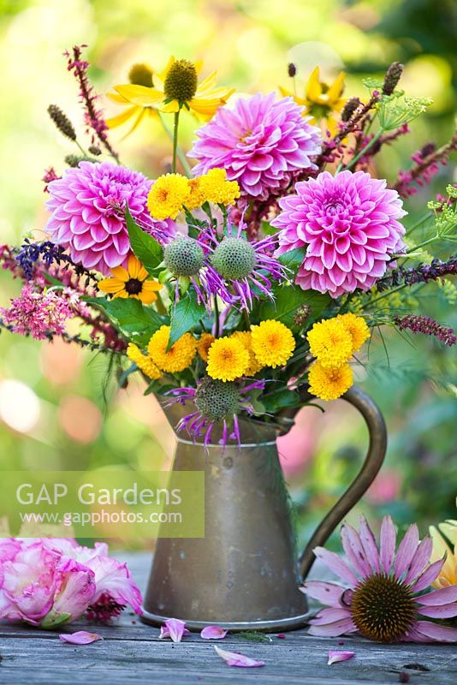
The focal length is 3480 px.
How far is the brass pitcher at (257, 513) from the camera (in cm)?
221.9
